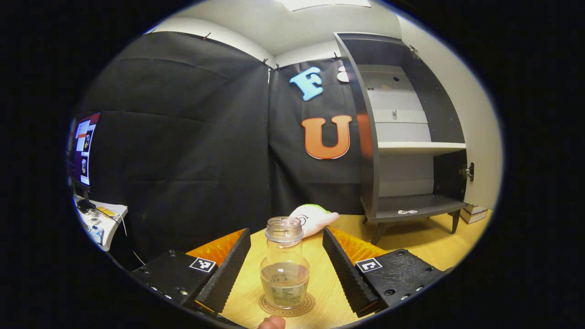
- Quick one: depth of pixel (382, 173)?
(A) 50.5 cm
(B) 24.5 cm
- A
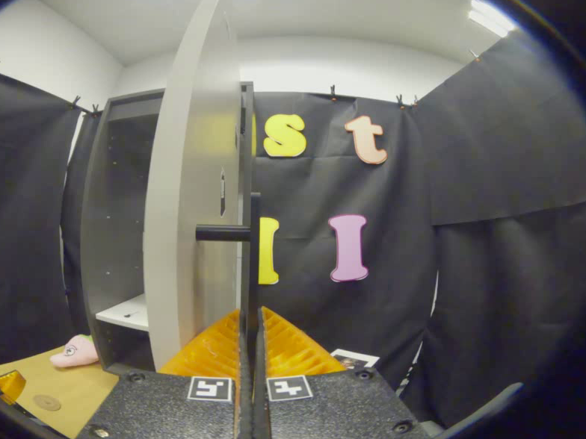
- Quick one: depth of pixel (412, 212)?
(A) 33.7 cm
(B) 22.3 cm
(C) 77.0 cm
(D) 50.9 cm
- C
